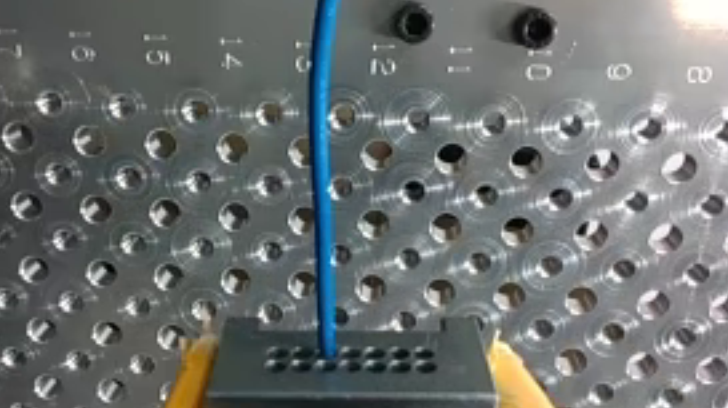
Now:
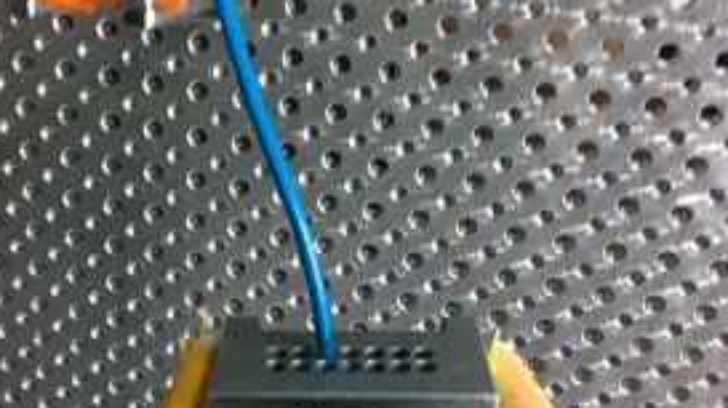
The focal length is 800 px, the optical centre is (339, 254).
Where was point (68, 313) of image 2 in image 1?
out of view
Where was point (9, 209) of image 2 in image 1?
out of view
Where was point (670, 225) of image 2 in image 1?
out of view
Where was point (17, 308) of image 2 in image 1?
out of view
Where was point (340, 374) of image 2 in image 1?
on the gripper
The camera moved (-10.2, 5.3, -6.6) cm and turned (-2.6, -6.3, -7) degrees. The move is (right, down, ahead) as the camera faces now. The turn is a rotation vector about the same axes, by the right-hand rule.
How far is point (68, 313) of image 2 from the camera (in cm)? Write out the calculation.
In image 1: out of view, so can't triangulate
Depth by eye ≈ 39.9 cm
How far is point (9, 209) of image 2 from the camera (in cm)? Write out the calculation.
In image 1: out of view, so can't triangulate
Depth by eye ≈ 38.2 cm
